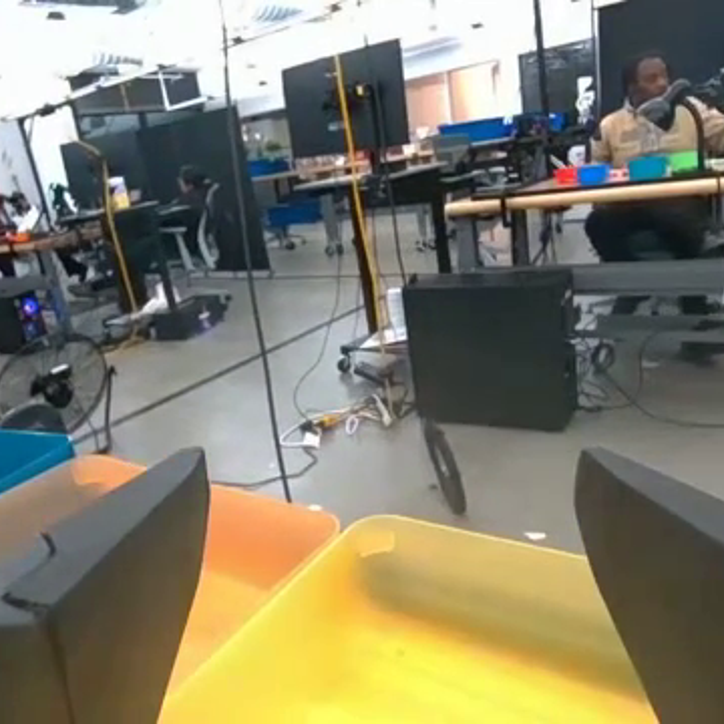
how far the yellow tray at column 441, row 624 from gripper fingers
26.9 cm
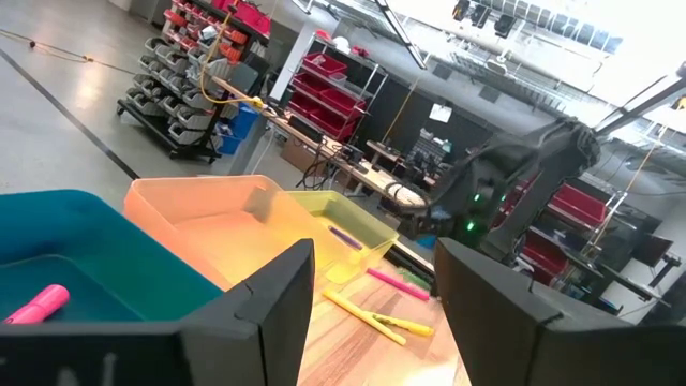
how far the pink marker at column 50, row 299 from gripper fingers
27.9 cm
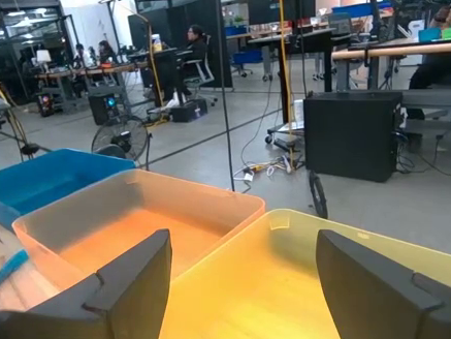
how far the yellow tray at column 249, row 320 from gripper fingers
21.4 cm
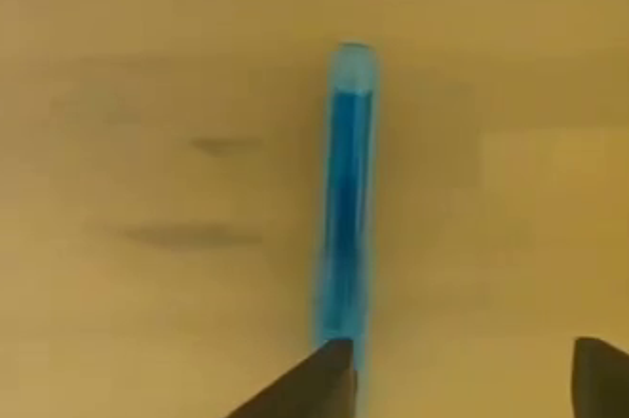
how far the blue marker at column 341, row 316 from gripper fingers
4.1 cm
